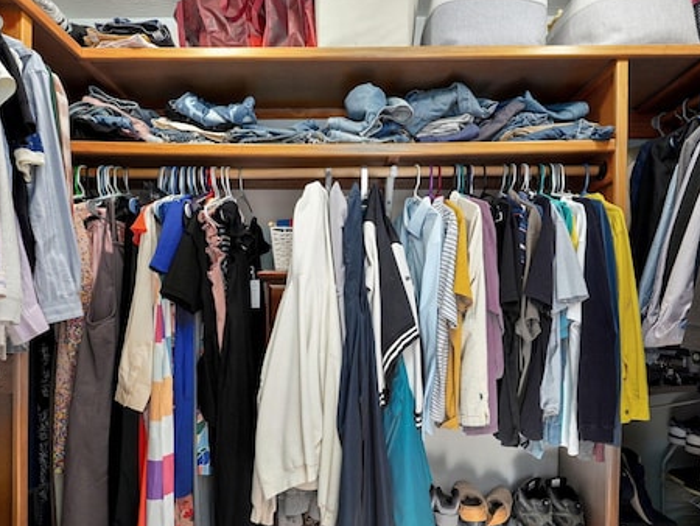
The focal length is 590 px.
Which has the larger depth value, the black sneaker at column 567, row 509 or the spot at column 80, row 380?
black sneaker at column 567, row 509

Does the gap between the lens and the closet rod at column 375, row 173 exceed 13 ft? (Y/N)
N

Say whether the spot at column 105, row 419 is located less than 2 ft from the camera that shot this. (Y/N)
N

